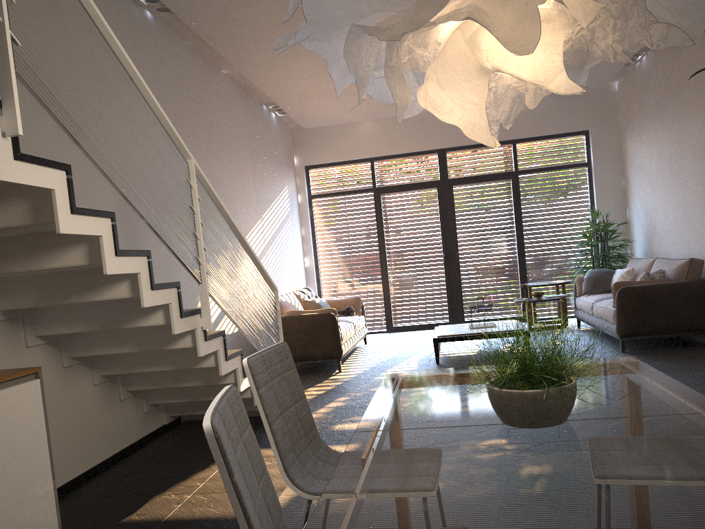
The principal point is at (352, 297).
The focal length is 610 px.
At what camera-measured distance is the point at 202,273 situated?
3.56 m

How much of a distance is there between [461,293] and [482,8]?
8.75 m

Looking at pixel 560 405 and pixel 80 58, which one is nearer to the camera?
pixel 560 405

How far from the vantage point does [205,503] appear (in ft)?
10.7

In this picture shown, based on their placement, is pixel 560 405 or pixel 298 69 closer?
pixel 560 405

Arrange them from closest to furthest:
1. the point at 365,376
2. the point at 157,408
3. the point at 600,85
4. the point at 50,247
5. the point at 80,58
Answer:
1. the point at 80,58
2. the point at 50,247
3. the point at 157,408
4. the point at 365,376
5. the point at 600,85

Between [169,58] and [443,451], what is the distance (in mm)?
5252

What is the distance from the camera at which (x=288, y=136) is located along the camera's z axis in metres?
9.89

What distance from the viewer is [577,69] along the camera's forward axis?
6.08 ft

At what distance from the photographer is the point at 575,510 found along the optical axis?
1.09 metres

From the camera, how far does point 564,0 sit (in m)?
1.40

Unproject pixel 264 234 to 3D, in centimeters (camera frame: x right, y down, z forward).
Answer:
(-117, -84, 810)

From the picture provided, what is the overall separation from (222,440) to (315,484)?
0.97 metres

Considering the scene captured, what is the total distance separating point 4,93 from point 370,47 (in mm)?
1337

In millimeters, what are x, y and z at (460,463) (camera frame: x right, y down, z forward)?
(247, 376, 1387)

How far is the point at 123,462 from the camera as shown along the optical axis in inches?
164

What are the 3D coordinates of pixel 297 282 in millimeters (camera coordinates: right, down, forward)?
(-864, -252, 9622)

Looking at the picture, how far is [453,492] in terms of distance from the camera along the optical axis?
48.0 inches

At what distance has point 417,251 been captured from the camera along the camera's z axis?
33.1 ft

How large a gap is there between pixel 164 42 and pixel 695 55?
5.44 m

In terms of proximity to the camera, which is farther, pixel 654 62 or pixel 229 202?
pixel 654 62

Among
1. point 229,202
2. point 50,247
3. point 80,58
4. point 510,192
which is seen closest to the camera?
point 80,58

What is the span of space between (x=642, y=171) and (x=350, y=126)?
4461 millimetres
